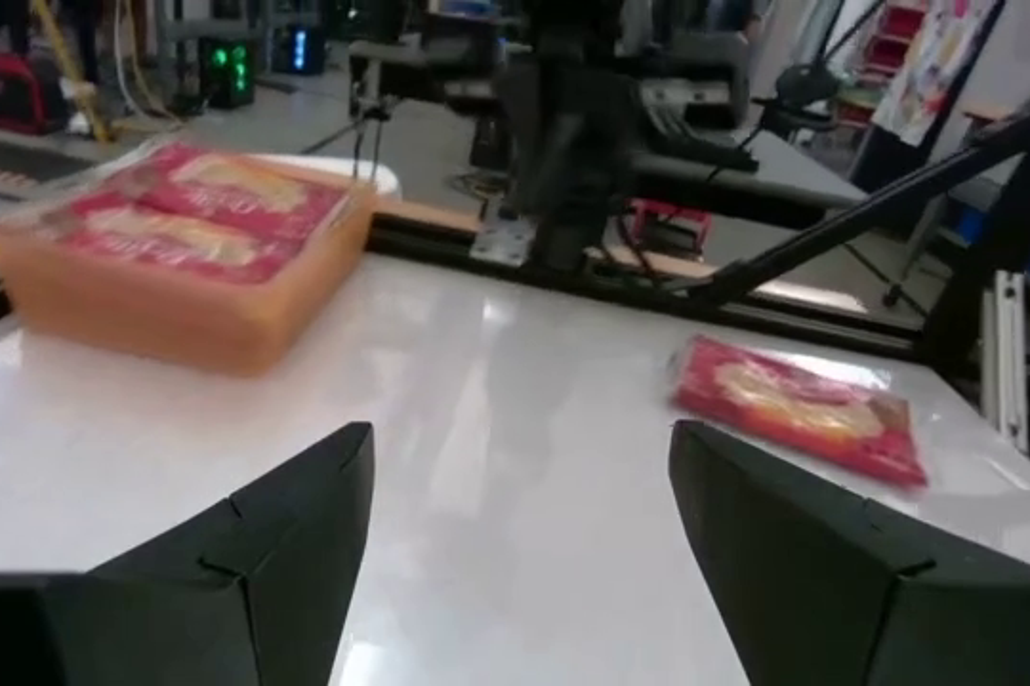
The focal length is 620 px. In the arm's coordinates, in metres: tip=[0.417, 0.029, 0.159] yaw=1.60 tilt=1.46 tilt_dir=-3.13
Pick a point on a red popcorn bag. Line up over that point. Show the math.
Red popcorn bag: at (838, 420)
Going straight down, the gripper lands: below the image
Gap right in the image ≈ 0.271 m
Gap up in the image ≈ 0.271 m
Image right, in the arm's axes = (cos(yaw), sin(yaw)) = (cos(1.60), sin(1.60)) = (-0.029, 1.000)
Image up, in the arm's axes = (-sin(yaw), cos(yaw)) = (-1.000, -0.029)
Move = gap right × image right + gap up × image up = 0.271 × (-0.029, 1.000) + 0.271 × (-1.000, -0.029) = (-0.279, 0.263) m
Target = tip + move = (0.417, 0.029) + (-0.279, 0.263) = (0.138, 0.292) m
Length of the move = √((-0.279)² + 0.263²) = 0.383 m
Lined up already (within 0.02 m)? 0.383 ≥ 0.02, so no
